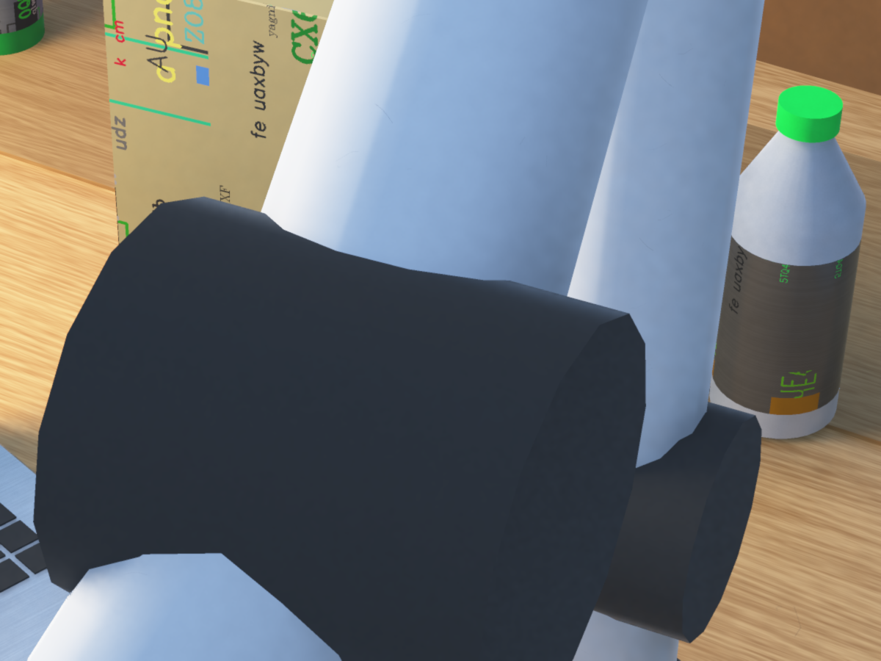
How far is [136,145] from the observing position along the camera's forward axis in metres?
1.227

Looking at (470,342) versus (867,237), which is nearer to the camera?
(470,342)

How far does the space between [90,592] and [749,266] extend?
2.413ft

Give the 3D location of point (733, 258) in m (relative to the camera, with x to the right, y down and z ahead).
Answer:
(0.141, -0.035, 1.211)

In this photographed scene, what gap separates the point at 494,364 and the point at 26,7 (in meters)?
1.100

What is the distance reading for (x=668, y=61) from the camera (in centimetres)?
84.1

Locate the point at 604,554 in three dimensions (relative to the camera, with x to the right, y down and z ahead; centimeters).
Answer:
(3.5, 4.8, 54.1)

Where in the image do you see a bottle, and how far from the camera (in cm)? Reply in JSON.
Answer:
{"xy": [791, 272], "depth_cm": 119.1}

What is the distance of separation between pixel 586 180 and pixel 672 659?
49.5 cm

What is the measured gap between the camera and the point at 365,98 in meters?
0.528

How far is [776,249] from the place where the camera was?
118.6cm

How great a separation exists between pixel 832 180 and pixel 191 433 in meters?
0.735

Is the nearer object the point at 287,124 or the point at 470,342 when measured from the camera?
the point at 470,342

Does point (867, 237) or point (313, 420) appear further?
point (867, 237)

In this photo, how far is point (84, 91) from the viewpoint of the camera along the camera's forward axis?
1.504 meters

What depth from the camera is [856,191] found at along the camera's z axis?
119.2 cm

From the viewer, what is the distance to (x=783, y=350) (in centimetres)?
121.8

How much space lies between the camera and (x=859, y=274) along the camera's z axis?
1.367 m
